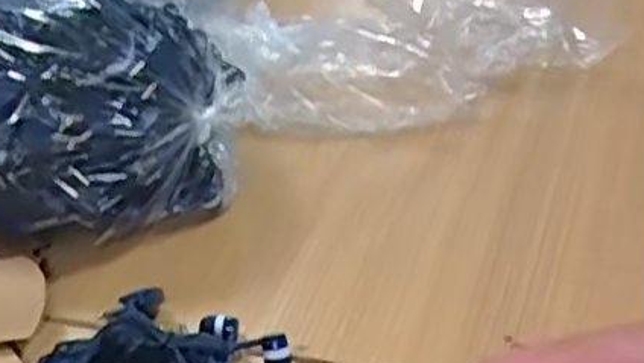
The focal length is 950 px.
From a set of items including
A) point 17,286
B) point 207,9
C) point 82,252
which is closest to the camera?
point 17,286

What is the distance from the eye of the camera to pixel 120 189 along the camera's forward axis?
50.7cm

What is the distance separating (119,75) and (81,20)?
3.8 cm

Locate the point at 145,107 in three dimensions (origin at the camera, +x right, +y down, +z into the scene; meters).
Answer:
(-0.094, -0.039, 0.504)

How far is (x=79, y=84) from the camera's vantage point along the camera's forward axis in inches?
19.53

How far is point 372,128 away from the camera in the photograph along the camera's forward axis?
2.025 ft

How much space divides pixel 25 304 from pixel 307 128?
0.23 metres

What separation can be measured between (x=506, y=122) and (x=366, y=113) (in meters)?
0.09

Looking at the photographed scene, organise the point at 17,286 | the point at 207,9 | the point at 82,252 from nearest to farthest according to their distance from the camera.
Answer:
1. the point at 17,286
2. the point at 82,252
3. the point at 207,9

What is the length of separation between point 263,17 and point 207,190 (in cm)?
15.5

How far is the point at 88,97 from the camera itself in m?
0.50

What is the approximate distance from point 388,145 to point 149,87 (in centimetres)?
17.3

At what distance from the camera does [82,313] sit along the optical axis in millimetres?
486

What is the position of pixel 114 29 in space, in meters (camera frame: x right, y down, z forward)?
(-0.110, -0.080, 0.504)

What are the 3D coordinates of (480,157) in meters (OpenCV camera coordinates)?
(0.103, -0.016, 0.616)

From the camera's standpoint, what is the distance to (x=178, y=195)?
53.2 cm

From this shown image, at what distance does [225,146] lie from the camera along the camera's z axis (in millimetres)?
540

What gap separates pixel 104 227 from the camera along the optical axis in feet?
1.69

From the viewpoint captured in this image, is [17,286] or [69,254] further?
[69,254]

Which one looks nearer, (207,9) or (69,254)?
(69,254)

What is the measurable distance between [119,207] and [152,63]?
0.260 ft

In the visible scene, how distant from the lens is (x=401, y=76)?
63.5 centimetres
